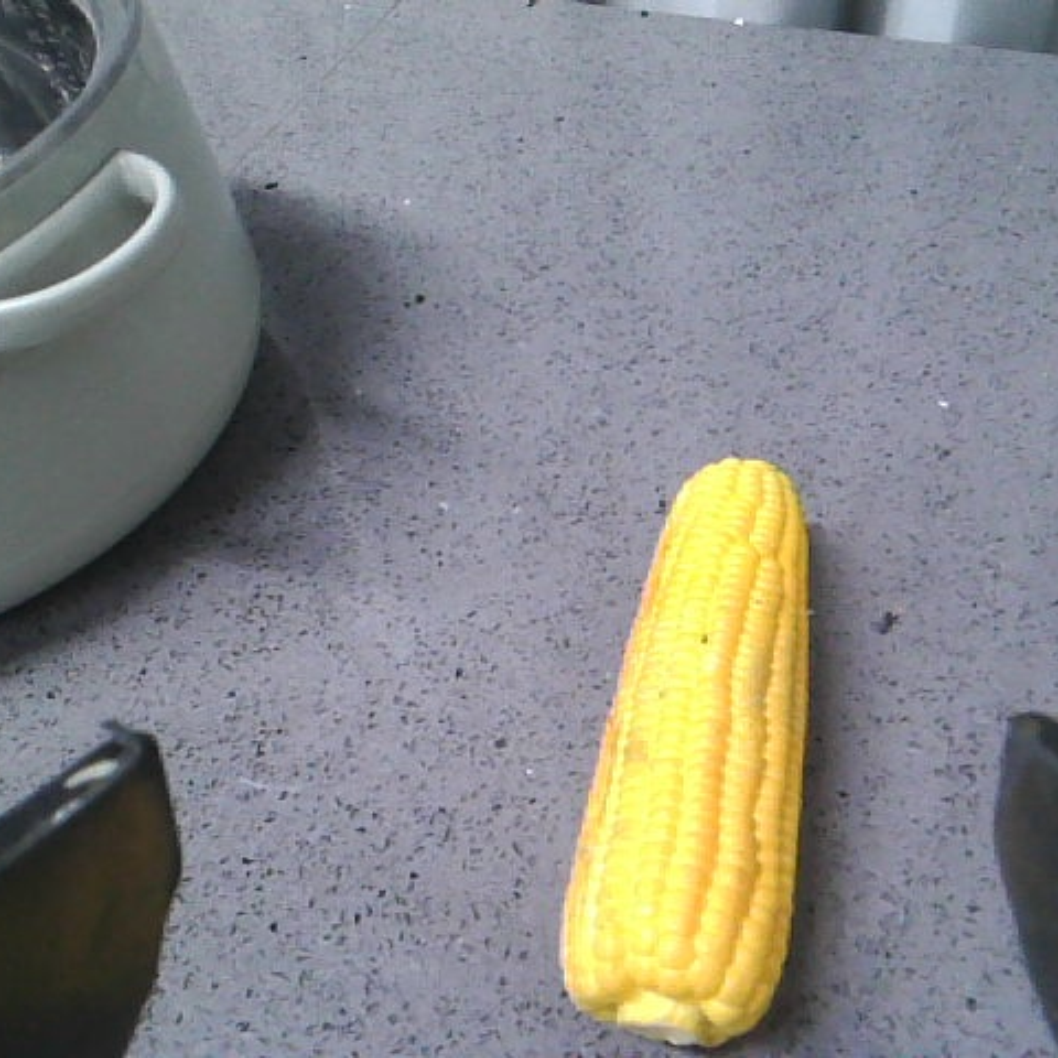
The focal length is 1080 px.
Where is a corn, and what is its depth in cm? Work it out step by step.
Position in the image: (715, 730)
Edge pixels: (604, 736), (805, 763)
Size in pixels = √((805 − 604)² + (763 − 736)²) = 203 px
True size ≈ 4.8 cm
Distance from the camera = focal length × true size / size in pixels = 1080 × 4.8 / 203 = 25.5 cm
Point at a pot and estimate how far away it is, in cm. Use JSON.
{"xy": [20, 417], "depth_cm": 28.4}
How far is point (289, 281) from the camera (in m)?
0.45
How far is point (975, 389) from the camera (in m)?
0.39
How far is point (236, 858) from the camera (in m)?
0.29
